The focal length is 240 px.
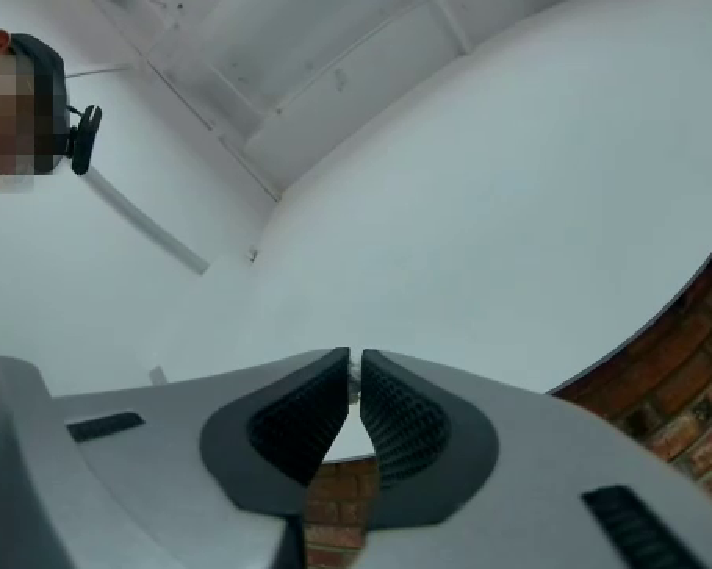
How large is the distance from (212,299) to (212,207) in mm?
590

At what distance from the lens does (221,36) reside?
3.221 feet

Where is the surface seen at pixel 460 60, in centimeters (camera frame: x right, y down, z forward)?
(67.0, -137.3, 99.5)

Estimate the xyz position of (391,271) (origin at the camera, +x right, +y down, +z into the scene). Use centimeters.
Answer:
(7.9, -2.8, 51.5)

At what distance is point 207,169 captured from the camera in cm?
118.1

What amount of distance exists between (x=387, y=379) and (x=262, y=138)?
185.9cm

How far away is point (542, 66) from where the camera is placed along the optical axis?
0.480 meters

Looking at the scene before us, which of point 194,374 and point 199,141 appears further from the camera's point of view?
point 199,141

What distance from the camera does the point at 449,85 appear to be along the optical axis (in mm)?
876

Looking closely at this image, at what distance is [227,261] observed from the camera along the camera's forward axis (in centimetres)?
94.5

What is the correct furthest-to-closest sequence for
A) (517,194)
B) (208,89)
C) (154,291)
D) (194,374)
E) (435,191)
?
(208,89) > (154,291) > (194,374) > (435,191) > (517,194)

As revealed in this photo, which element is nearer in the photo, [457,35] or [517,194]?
[517,194]

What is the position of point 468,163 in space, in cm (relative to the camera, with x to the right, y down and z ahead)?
(29.3, -30.3, 52.0)

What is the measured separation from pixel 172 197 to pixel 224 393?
1256mm

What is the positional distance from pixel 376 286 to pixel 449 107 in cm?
81.9

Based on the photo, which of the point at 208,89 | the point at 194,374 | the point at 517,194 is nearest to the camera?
the point at 517,194

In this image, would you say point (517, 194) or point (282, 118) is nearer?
point (517, 194)

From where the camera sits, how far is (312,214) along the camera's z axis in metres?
1.026

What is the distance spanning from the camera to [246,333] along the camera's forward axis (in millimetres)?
816

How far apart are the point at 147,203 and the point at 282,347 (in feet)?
2.835

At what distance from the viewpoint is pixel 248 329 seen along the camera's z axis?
32.33 inches

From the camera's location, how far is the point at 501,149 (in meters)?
0.462

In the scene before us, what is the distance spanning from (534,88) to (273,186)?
1.690m
